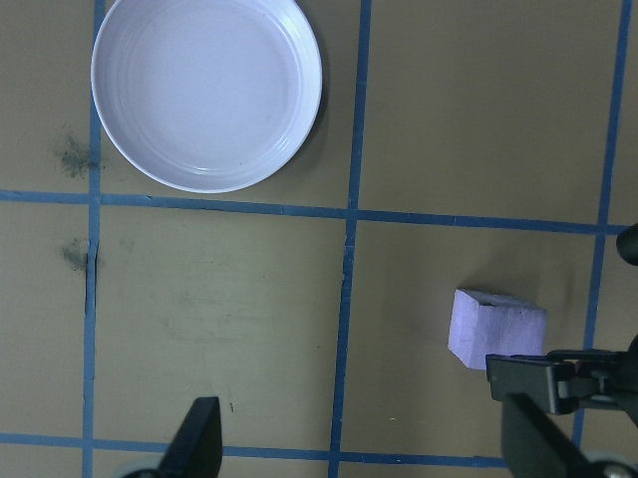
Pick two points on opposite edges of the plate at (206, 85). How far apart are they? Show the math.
Real size ≈ 19.3 cm
Edges: (94, 96), (319, 96)
Apparent size = 319 − 94 = 225 px
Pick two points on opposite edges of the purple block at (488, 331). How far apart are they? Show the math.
Real size ≈ 7.8 cm
Edges: (451, 326), (543, 339)
Apparent size = √((543 − 451)² + (339 − 326)²) = 93 px
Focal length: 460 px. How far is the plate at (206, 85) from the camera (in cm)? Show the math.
Depth = focal length × real size ÷ apparent size = 460 × 19.3 ÷ 225 = 39.5 cm
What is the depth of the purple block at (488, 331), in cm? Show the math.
Depth = focal length × real size ÷ apparent size = 460 × 7.8 ÷ 93 = 38.6 cm
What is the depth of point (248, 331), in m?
0.440
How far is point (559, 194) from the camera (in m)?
0.436
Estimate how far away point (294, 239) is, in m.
0.434
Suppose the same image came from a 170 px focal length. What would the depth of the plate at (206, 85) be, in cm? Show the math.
Depth = focal length × real size ÷ apparent size = 170 × 19.3 ÷ 225 = 14.6 cm
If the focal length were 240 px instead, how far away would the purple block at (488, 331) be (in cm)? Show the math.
Depth = focal length × real size ÷ apparent size = 240 × 7.8 ÷ 93 = 20.1 cm
